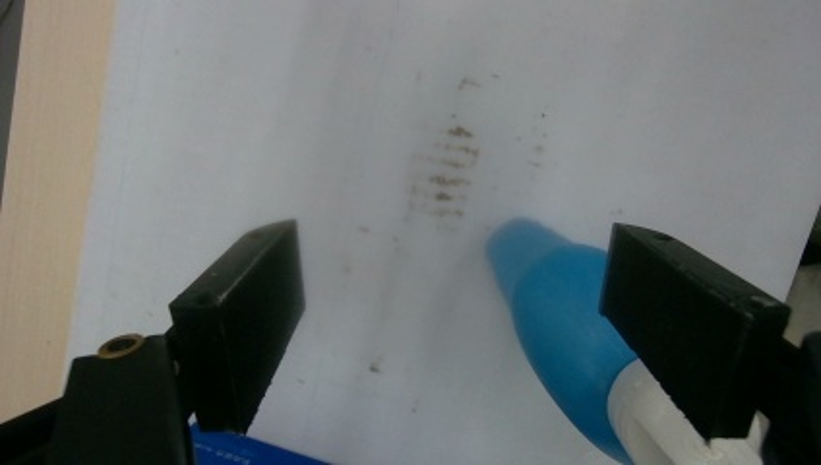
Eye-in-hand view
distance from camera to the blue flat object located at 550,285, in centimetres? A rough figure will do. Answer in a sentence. The camera is separated from the blue flat object located at 550,285 by 15 cm.
